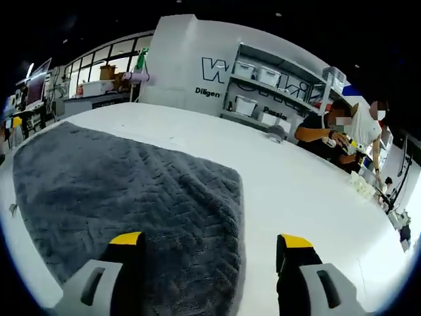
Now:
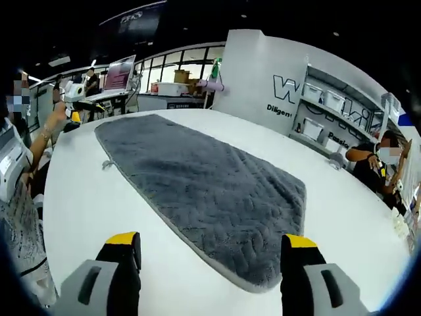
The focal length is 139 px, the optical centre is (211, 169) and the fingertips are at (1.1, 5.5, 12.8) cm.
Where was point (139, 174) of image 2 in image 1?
[29, 217]
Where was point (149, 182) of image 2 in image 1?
[35, 229]
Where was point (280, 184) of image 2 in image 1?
[197, 185]
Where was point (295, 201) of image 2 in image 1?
[222, 210]
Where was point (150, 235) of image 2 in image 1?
out of view
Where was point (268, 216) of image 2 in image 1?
[178, 255]
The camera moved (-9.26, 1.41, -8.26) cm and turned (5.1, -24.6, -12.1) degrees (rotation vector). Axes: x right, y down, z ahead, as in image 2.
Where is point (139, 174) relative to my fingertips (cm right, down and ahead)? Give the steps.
In image 1: (29, 217)
Lens distortion: too large to triangulate
Estimated depth ≈ 22.8 cm
Right of the camera ≈ -12.9 cm
Down from the camera ≈ 0.8 cm
From the fingertips = (right, down, depth) - fingertips = (-12.9, 0.8, 22.8) - (1.1, 5.5, 12.8) = (-14.0, -4.7, 10.0) cm
If I closed now, would that point be between the fingertips? no
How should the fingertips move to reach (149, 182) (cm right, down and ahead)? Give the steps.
In image 1: (35, 229)
Lens distortion: too large to triangulate
Estimated depth ≈ 21.4 cm
Right of the camera ≈ -10.2 cm
Down from the camera ≈ 2.1 cm
From the fingertips = (right, down, depth) - fingertips = (-10.2, 2.1, 21.4) - (1.1, 5.5, 12.8) = (-11.3, -3.4, 8.6) cm
If I closed now, would that point be between the fingertips? no
